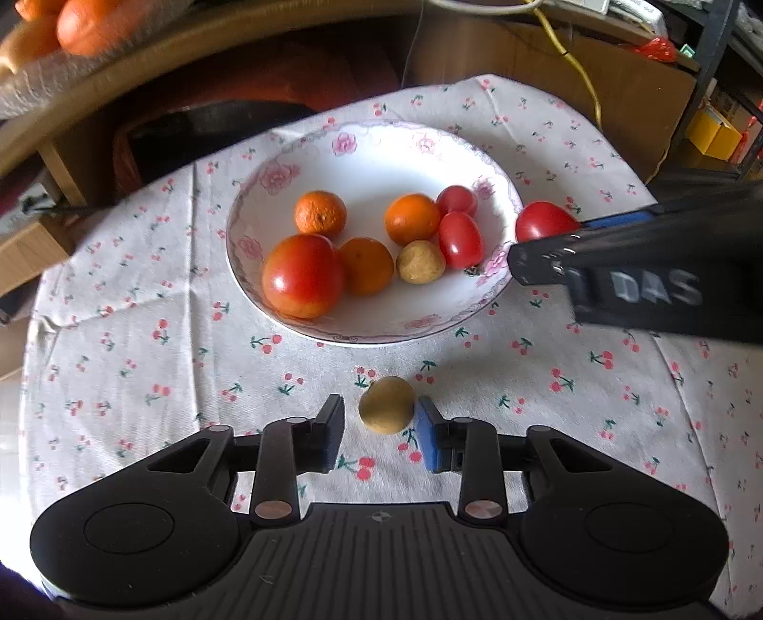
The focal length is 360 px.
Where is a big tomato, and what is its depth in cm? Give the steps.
Location: (302, 276)
Edge pixels: (303, 233), (303, 320)
Span in pixels = 320 − 233 = 87 px
Real span ≈ 4.3 cm
Distance = focal length × real span / span in pixels = 360 × 4.3 / 87 = 17.8 cm
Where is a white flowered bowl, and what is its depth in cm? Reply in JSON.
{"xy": [362, 337], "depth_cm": 17.2}
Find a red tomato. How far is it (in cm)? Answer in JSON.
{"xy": [546, 221], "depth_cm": 13.5}
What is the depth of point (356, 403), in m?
0.187
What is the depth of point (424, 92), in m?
0.281
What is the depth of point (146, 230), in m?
0.250
